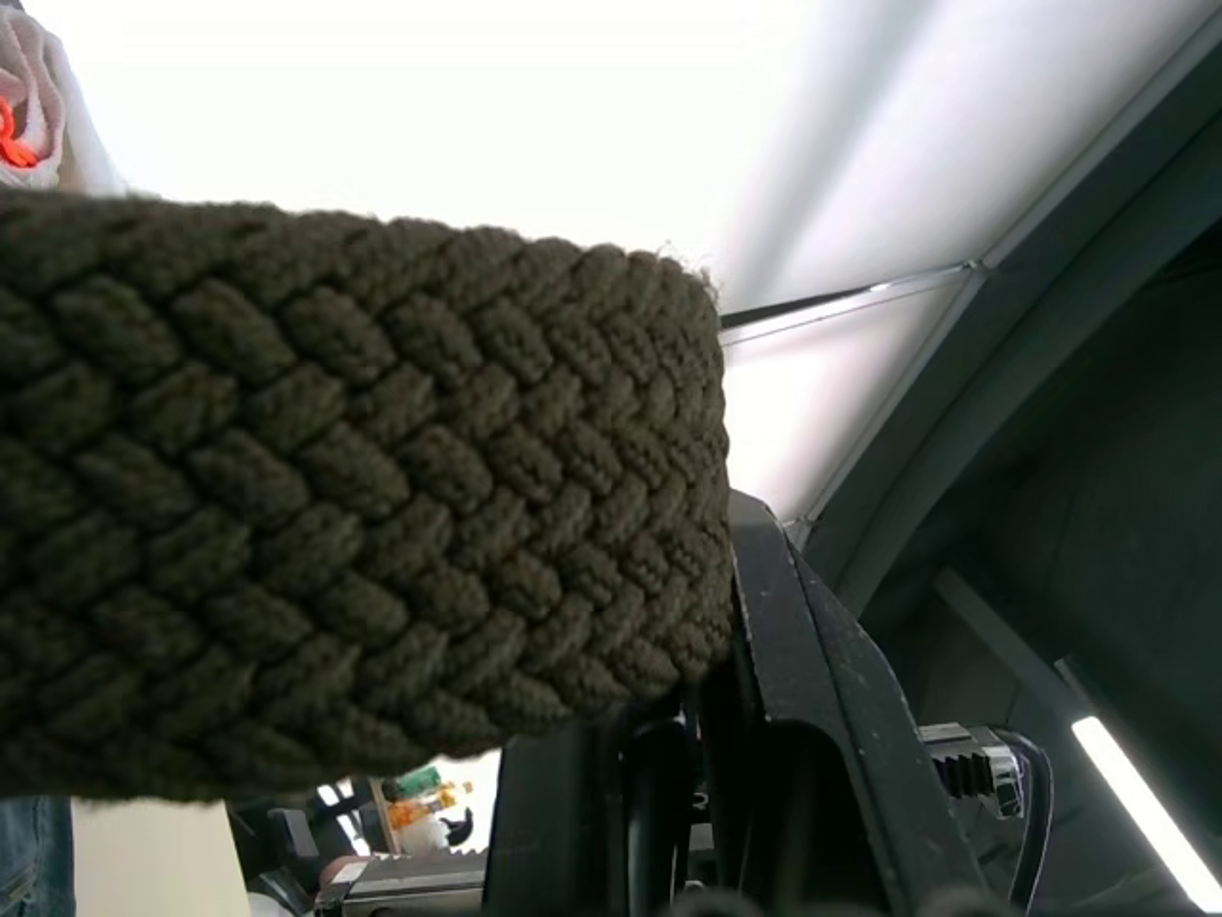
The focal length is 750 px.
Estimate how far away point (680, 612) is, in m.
0.062
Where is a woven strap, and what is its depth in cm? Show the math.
Pixel: (346, 396)
Edge pixels: (365, 220), (365, 772)
Size in the image = 772 - 220 = 552 px
Real size ≈ 4.1 cm
Distance from the camera = focal length × real size / size in the image = 750 × 4.1 / 552 = 5.6 cm
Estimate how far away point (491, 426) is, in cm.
5.7
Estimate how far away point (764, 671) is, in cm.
6.4
